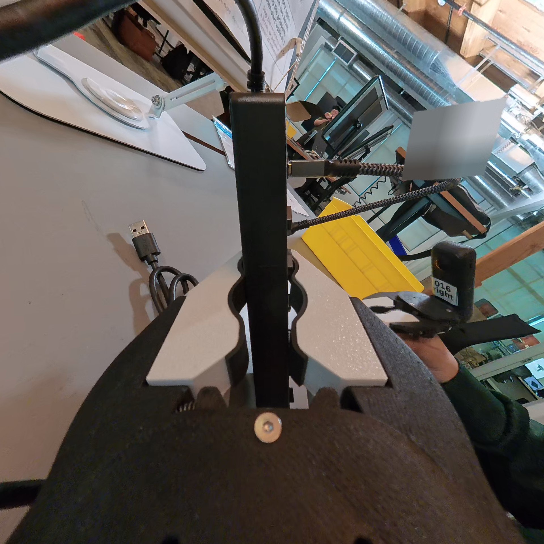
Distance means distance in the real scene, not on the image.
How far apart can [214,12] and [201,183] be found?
172mm

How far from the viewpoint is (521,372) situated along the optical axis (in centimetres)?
394.8

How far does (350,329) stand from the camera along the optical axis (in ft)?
0.26

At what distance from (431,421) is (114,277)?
176mm

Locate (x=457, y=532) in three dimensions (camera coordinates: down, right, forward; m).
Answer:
(0.043, 0.031, 0.038)

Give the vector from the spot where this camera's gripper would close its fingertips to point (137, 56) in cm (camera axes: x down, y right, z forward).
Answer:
(-296.6, -186.1, 300.0)

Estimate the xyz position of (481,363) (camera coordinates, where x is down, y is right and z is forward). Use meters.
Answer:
(1.444, 3.306, 3.596)

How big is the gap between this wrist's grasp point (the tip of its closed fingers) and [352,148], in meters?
1.58

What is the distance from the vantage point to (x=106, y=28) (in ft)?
9.63

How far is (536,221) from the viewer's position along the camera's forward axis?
12.819 ft

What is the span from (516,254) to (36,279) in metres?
3.17

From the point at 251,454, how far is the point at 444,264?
1.083 ft

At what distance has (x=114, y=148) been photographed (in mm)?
239

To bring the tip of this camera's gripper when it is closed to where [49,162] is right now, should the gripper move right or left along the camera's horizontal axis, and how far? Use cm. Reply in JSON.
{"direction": "left", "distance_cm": 16.9}

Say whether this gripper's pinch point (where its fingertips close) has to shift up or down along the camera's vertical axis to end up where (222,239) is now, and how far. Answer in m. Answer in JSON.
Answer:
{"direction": "up", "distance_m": 0.024}

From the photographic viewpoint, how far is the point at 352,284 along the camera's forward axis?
44.6cm

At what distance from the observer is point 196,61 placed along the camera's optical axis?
388.4cm

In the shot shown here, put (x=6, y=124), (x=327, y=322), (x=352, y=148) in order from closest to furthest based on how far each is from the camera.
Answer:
1. (x=327, y=322)
2. (x=6, y=124)
3. (x=352, y=148)

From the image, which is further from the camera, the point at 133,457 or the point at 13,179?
the point at 13,179

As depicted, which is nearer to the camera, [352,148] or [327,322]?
[327,322]

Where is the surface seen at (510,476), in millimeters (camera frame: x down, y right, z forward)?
(252, 294, 281)

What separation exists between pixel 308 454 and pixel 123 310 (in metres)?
0.14

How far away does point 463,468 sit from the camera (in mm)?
47

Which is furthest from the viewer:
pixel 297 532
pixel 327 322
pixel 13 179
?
pixel 13 179

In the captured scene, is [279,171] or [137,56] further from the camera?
[137,56]

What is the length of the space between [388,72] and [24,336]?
22.307ft

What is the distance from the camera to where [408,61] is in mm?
4359
